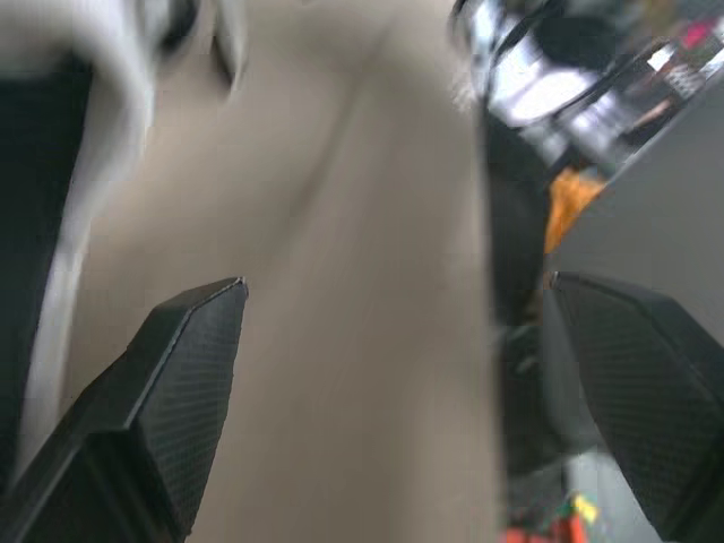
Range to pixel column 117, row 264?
The depth is 12.3 centimetres.
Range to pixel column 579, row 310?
The depth is 9.2 centimetres.
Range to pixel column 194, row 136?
The depth is 16.6 centimetres.
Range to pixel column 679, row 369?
The depth is 6.3 centimetres.
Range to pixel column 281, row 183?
The depth is 17.9 centimetres.
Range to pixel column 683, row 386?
The depth is 6.2 centimetres.
